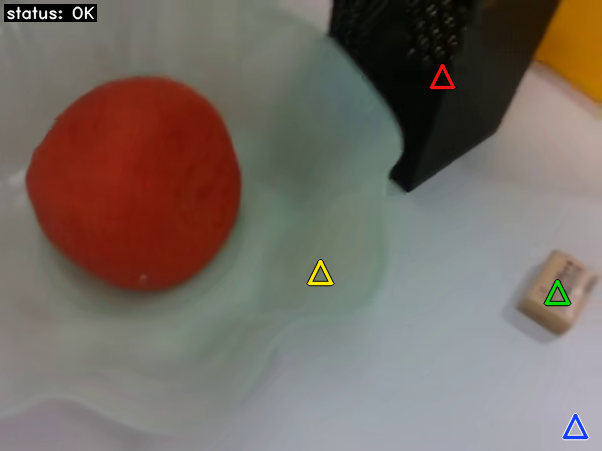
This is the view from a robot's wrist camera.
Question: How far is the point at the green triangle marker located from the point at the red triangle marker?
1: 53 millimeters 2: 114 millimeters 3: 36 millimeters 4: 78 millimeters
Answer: 2

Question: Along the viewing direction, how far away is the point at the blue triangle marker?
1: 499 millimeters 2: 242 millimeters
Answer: 2

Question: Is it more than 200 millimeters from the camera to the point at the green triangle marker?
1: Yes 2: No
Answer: 1

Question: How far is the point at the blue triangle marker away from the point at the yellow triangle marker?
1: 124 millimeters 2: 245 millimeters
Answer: 1

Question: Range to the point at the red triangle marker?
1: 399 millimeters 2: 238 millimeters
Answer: 2

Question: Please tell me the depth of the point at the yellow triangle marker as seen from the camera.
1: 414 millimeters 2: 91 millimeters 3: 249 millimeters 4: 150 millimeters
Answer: 3

